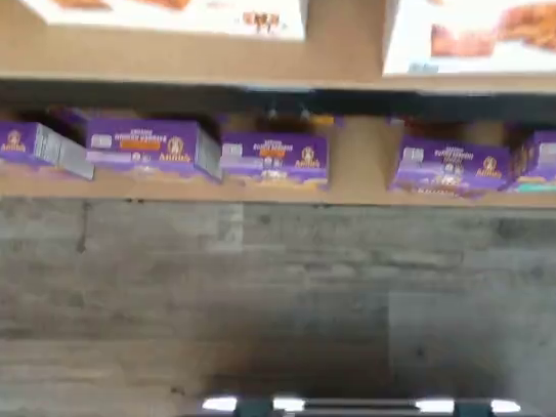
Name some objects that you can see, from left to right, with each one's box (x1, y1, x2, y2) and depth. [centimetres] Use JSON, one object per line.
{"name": "purple snack box", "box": [0, 122, 94, 180], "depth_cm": 79.1}
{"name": "purple snack box", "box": [87, 119, 220, 181], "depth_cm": 78.0}
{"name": "purple snack box", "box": [221, 132, 329, 190], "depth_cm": 77.8}
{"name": "purple snack box", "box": [390, 136, 510, 198], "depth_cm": 77.5}

